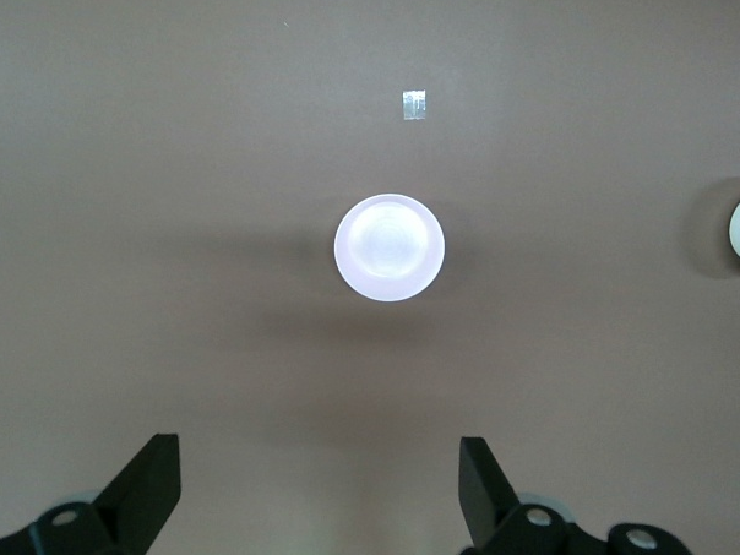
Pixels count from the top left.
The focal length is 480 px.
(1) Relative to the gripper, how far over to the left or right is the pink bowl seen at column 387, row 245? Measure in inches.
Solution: 2.0 inches to the right.
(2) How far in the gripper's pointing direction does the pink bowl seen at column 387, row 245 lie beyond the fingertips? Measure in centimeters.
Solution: 39.8 centimeters.
